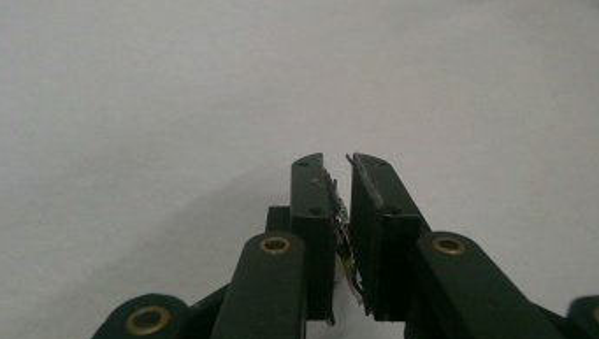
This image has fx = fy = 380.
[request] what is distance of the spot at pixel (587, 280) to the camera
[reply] 0.143 meters
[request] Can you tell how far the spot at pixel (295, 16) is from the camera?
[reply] 0.197 meters
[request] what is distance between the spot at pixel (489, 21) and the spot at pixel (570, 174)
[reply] 0.114 meters
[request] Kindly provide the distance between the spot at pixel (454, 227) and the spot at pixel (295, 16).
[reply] 0.129 meters
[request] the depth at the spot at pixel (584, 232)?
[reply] 0.156 meters
